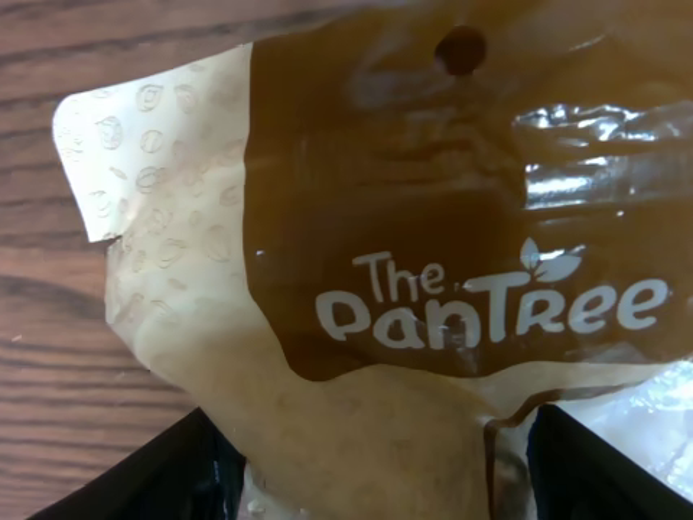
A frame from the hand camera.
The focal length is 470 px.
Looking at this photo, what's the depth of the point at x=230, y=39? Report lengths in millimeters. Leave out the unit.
86
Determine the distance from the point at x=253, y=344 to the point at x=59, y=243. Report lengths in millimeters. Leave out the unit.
50
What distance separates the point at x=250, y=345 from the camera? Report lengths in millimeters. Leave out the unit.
83
